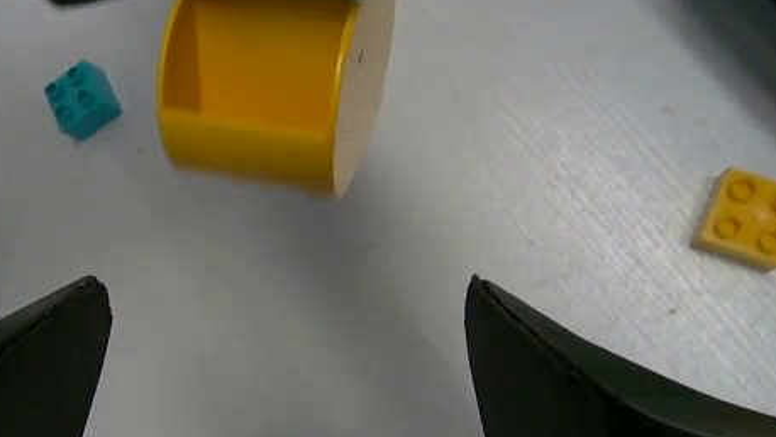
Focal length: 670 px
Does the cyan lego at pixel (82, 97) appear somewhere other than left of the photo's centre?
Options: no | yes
no
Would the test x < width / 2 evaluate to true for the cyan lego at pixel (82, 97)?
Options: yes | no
yes
